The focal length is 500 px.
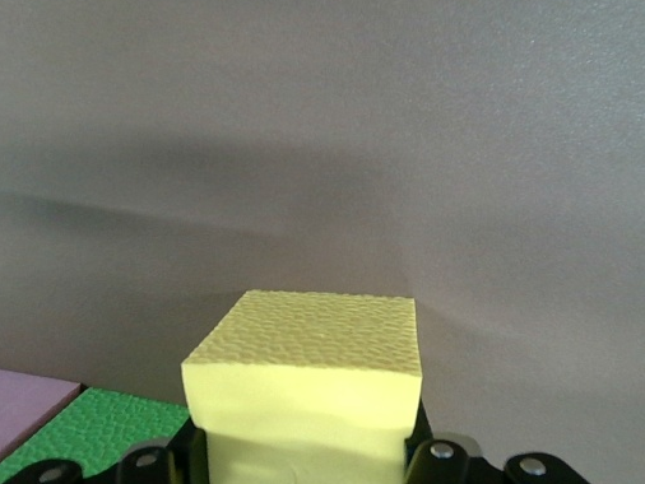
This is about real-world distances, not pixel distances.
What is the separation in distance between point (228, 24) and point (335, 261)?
8.7cm

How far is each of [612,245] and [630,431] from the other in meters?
0.07

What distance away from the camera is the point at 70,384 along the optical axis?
202 millimetres

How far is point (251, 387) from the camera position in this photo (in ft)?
0.40

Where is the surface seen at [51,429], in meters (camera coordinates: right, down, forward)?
(-0.094, 0.065, 0.176)

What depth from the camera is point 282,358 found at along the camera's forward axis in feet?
0.41

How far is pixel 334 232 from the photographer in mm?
172

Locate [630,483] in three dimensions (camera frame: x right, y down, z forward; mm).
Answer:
(113, 89, 177)

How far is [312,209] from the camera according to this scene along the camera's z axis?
0.560ft

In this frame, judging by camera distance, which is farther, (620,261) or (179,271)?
(179,271)

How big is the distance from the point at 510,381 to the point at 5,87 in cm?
20.9

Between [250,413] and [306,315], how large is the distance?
3.9cm

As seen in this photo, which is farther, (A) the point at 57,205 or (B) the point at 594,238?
(A) the point at 57,205

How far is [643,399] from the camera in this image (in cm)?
17.0

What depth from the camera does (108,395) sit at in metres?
0.20

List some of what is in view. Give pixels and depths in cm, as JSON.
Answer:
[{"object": "yellow block", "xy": [305, 396], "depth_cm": 12.1}]

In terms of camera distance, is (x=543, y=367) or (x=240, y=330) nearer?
(x=240, y=330)

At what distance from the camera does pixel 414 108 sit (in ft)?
0.52
